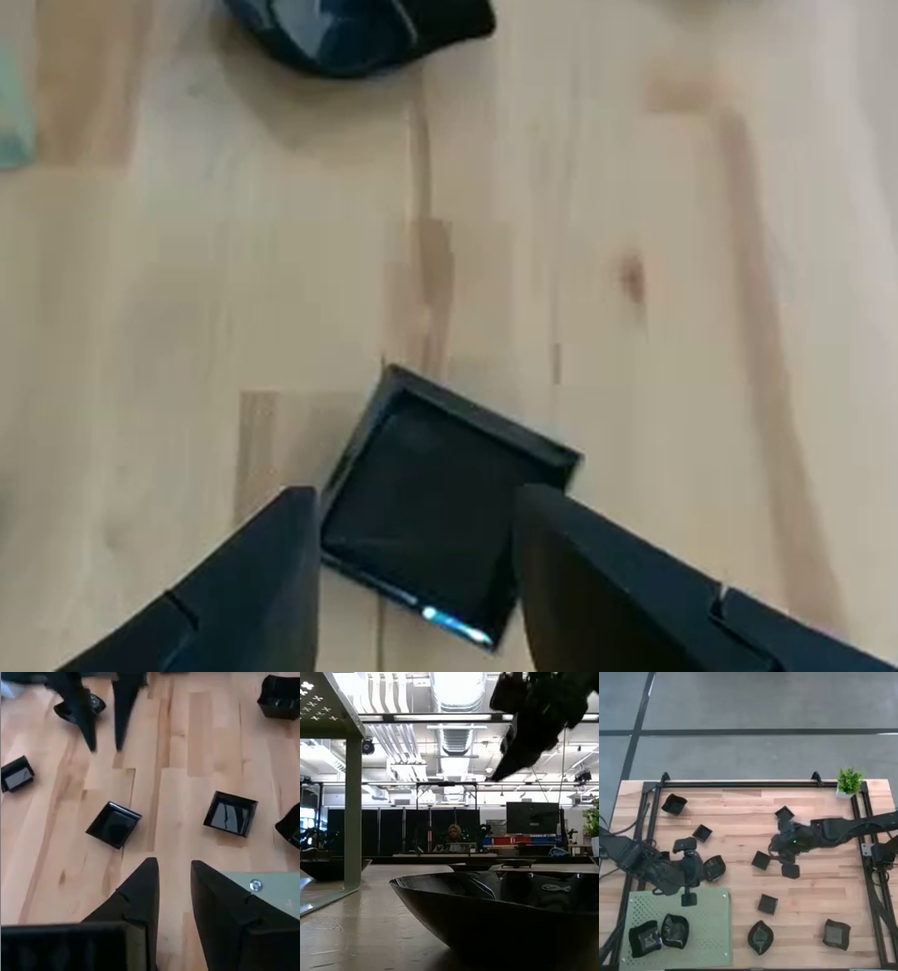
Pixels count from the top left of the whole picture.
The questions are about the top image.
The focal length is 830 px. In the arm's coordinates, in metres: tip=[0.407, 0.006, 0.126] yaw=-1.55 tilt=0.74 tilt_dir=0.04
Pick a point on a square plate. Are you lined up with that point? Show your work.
Square plate: at (423, 536)
Where the gripper would land, going straight down: (404, 630)
Error right in the picture ≈ 0.006 m
Error up in the picture ≈ 0.025 m
Picture right, in the arm's axes = (cos(yaw), sin(yaw)) = (cos(-1.55), sin(-1.55)) = (0.021, -1.000)
Picture up, in the arm's axes = (-sin(yaw), cos(yaw)) = (1.000, 0.021)
Move = error right * picture right + error up * picture up = 0.006 * (0.021, -1.000) + 0.025 * (1.000, 0.021) = (0.025, -0.005) m
Goal = tip + move = (0.407, 0.006) + (0.025, -0.005) = (0.432, 0.001) m
Distance to move = sqrt(0.025^2 + (-0.005)^2) = 0.025 m
Lined up (within 0.02 m)? 0.025 >= 0.02, so no
